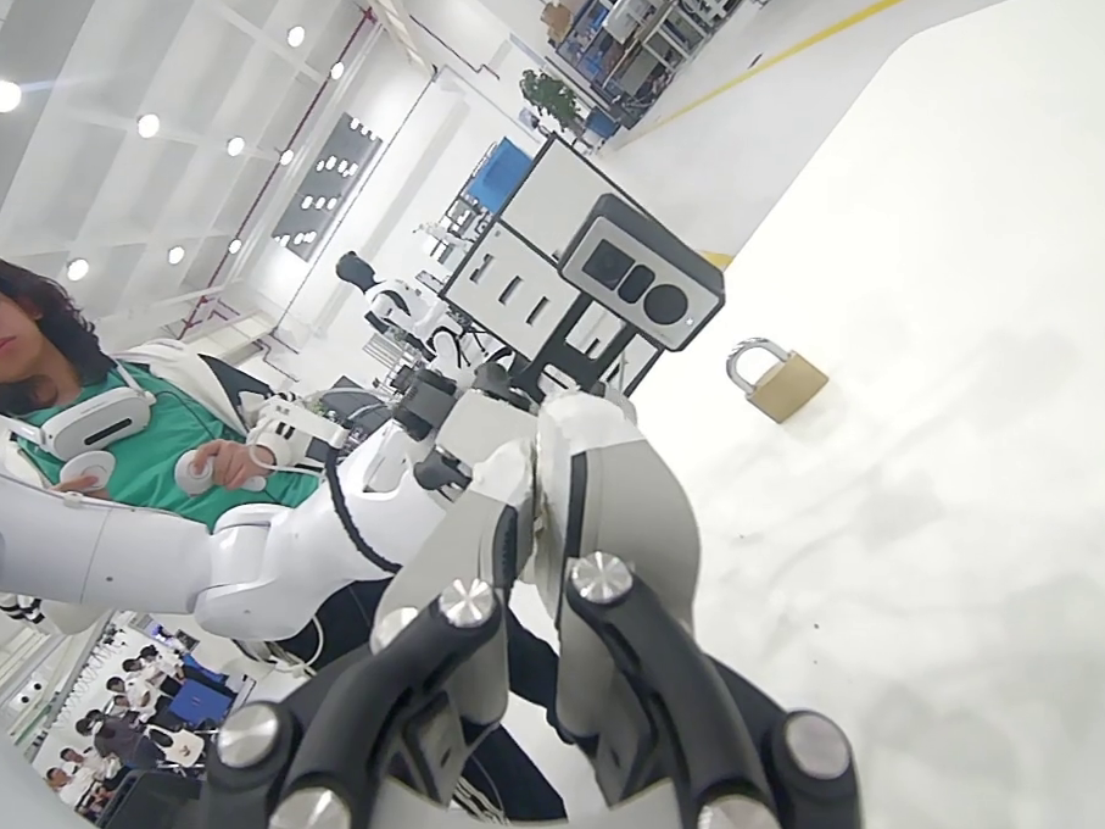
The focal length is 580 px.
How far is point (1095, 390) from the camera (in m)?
0.23
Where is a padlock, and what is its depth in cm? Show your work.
Position in the image: (788, 385)
Edge pixels: (751, 403), (791, 351)
Size in the image = √((791 - 751)² + (403 - 351)²) = 66 px
Physical size ≈ 4.3 cm
Depth = focal length · physical size / size in the image = 580 · 4.3 / 66 = 37.8 cm
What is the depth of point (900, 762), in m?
0.22
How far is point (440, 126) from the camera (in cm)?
604.6
